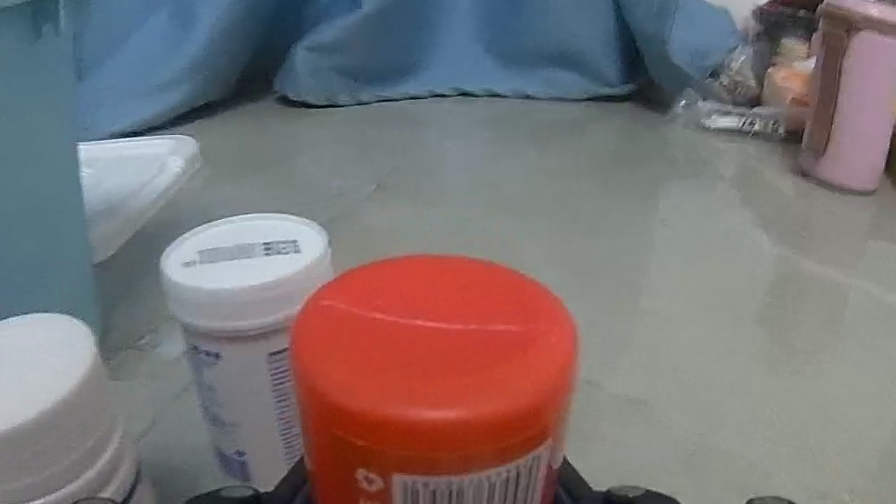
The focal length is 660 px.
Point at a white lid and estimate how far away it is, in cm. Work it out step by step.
Location: (245, 272)
Edge pixels: (162, 284), (330, 261)
Size in pixels = sqrt((330 - 162)^2 + (284 - 261)^2) = 170 px
Real size: about 4.8 cm
Distance = focal length * real size / size in pixels = 660 * 4.8 / 170 = 18.6 cm
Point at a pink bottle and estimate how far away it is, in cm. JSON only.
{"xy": [863, 34], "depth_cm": 40.5}
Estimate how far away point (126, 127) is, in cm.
60.7
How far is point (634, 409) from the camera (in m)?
0.251
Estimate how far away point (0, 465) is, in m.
0.105
